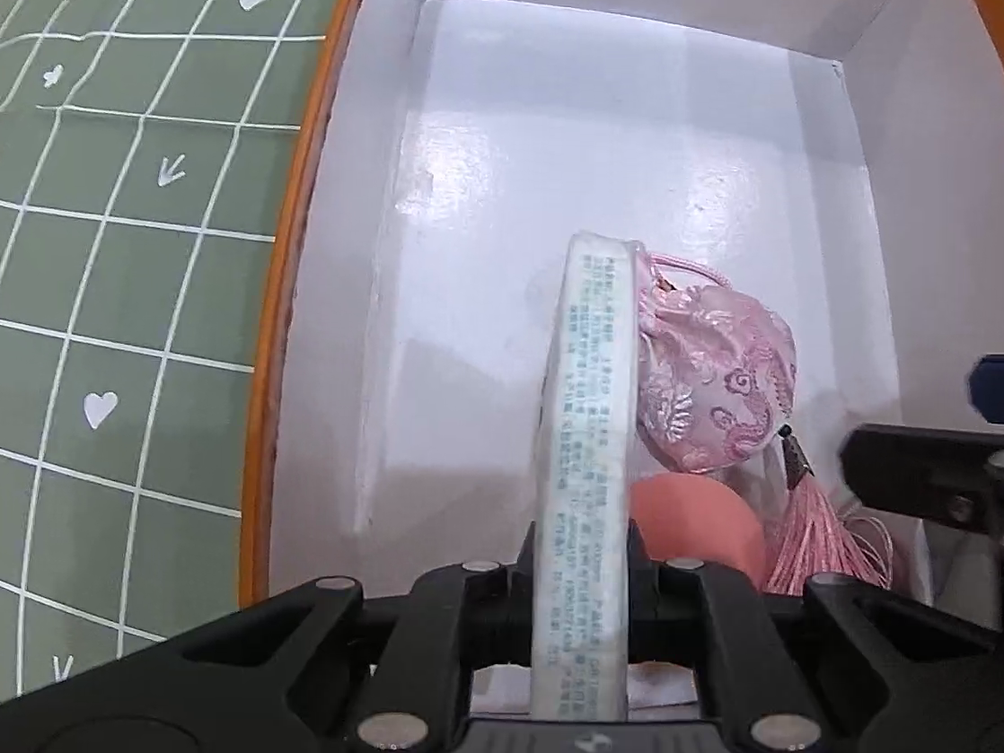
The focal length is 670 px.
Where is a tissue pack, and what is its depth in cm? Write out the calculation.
Pixel: (589, 442)
Opposite edges: (538, 475), (628, 479)
Size in pixels = sqrt((628 - 538)**2 + (479 - 475)**2) = 90 px
True size ~ 1.4 cm
Distance = focal length * true size / size in pixels = 670 * 1.4 / 90 = 10.4 cm
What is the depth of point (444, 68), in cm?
24.9
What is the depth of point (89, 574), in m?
0.178
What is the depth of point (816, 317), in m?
0.257
